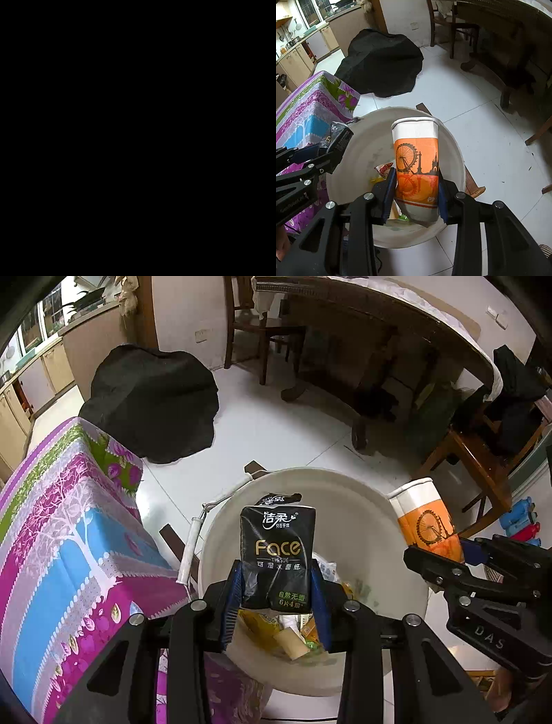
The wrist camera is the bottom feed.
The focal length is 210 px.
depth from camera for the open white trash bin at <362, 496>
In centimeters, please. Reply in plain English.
The open white trash bin at <362, 496> sits 24.6 cm from the camera.
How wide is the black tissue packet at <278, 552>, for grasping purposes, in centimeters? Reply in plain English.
For the black tissue packet at <278, 552>, the width is 3.7 cm.
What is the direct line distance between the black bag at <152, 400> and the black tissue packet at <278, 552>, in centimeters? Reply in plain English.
Straight-line distance, the black bag at <152, 400> to the black tissue packet at <278, 552>: 98.7 cm.
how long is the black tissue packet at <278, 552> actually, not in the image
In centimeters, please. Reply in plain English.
Measured end to end, the black tissue packet at <278, 552> is approximately 5.8 cm.
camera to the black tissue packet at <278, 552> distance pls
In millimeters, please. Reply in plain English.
The estimated depth of the black tissue packet at <278, 552> from the camera is 109 mm.
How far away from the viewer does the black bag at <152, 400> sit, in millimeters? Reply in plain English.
The black bag at <152, 400> lies at roughly 740 mm from the camera.
